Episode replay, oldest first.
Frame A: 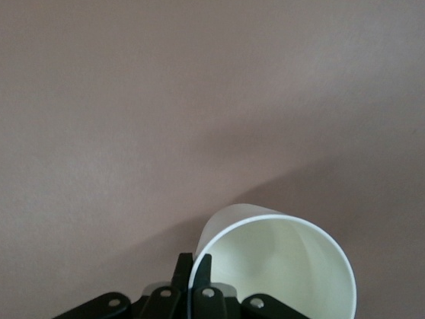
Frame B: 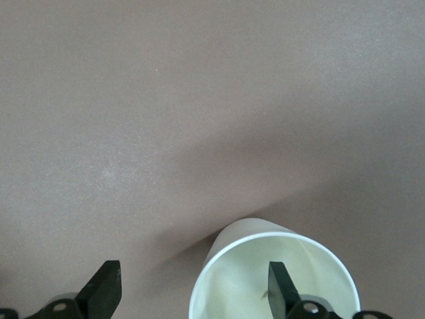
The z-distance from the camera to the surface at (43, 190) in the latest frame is 21.1 cm.
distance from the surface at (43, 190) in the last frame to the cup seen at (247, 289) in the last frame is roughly 16.3 cm
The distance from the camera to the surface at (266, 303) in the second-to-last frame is 10.7 cm.
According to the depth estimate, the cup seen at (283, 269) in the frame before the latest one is 19.4 cm from the camera.
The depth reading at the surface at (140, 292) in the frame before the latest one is 25.9 cm.
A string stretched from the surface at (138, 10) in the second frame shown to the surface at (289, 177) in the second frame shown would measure 15.9 cm.
